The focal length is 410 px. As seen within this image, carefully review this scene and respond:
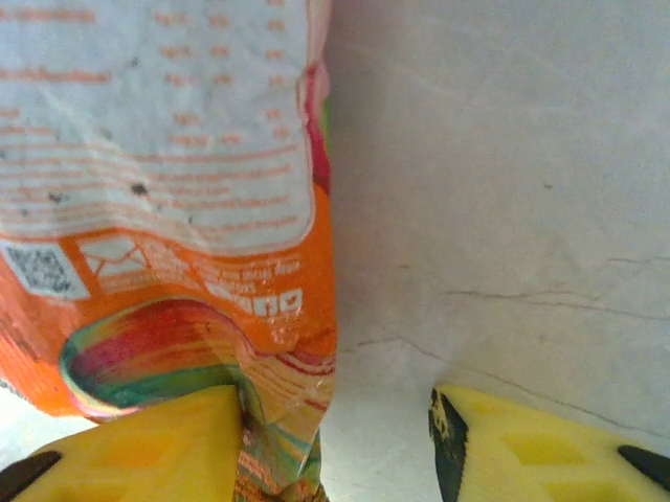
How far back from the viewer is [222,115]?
0.163 ft

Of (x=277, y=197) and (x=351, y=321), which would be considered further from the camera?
(x=351, y=321)

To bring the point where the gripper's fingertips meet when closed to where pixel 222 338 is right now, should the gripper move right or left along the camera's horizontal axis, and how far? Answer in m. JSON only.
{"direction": "left", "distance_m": 0.021}

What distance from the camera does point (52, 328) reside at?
71 millimetres

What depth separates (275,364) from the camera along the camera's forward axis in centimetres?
7.2

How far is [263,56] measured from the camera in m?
0.05

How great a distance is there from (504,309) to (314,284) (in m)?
0.04

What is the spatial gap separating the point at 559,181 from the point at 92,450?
0.276 ft

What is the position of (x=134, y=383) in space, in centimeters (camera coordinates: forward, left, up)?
(7.9, 3.8, -2.5)

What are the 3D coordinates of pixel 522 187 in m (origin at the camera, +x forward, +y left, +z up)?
(0.065, -0.030, 0.010)

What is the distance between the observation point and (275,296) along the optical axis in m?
0.06

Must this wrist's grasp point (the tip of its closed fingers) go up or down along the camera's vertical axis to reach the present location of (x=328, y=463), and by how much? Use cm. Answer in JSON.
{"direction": "down", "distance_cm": 2.5}

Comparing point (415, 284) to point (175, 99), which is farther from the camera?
point (415, 284)

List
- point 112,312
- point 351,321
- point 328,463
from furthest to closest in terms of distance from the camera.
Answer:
point 328,463
point 351,321
point 112,312

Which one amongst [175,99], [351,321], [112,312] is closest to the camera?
[175,99]

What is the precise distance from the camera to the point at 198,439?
0.222ft

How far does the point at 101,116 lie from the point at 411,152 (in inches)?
1.81

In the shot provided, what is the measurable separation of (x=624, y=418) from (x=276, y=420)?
6.6cm

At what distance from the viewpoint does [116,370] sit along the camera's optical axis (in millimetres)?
77

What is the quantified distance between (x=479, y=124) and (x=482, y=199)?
0.01 m

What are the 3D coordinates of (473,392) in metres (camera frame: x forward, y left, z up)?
(0.084, -0.029, -0.029)

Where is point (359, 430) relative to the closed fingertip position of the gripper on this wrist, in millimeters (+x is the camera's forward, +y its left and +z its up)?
(11, -6, -10)

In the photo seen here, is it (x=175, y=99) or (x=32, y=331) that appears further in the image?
(x=32, y=331)

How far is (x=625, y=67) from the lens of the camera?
0.05m

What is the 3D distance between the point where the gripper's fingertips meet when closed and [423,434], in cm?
2.2

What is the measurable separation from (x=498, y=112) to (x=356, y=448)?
0.09 m

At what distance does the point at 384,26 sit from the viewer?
62 millimetres
